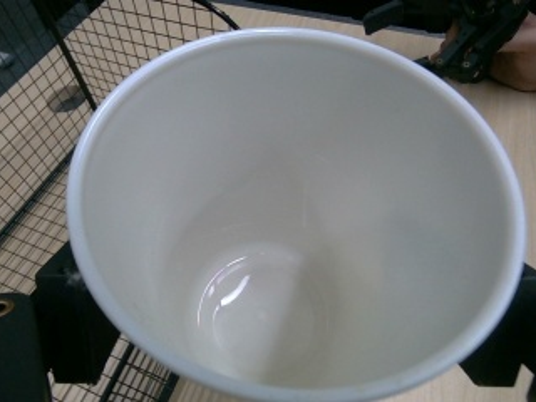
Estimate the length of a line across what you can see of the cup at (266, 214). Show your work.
Real size: about 6.3 cm
Endpoints: (67, 214), (523, 214)
Size in the image = 523 - 67 = 456 px
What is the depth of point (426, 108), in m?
0.06
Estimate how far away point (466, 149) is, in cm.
5.7
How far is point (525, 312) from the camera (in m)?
0.07
